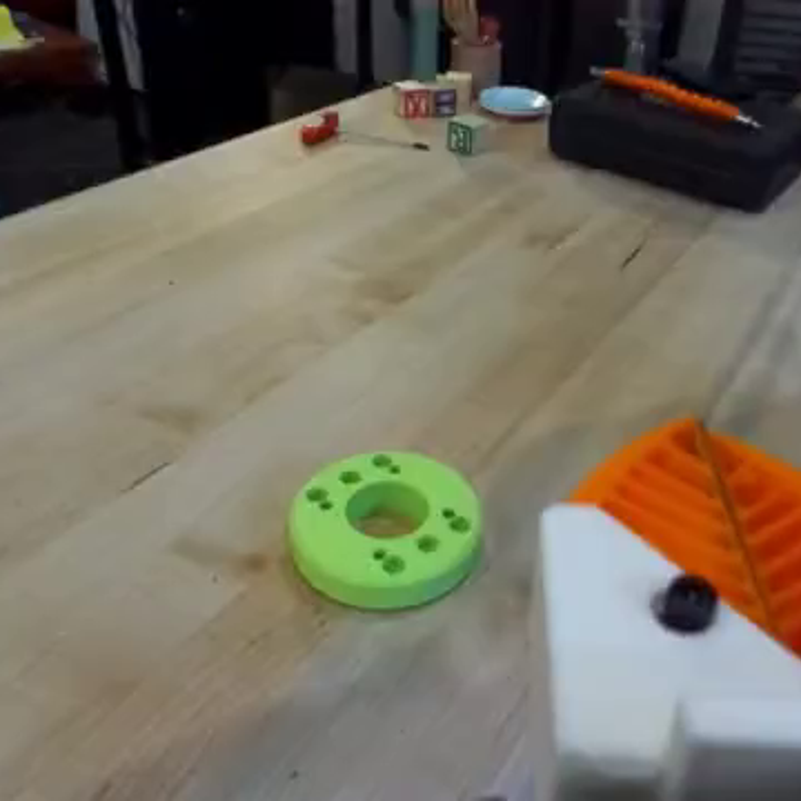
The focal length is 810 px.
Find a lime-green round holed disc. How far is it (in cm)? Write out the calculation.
Pixel: (386, 510)
Endpoints: (290, 530), (479, 530)
Size in pixels = 479 - 290 = 189 px
Physical size: about 8.5 cm
Distance = focal length * physical size / size in pixels = 810 * 8.5 / 189 = 36.4 cm
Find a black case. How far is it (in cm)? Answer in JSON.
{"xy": [726, 163], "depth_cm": 74.1}
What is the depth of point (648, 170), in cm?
78.5
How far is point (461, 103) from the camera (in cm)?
93.7
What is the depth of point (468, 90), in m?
0.94
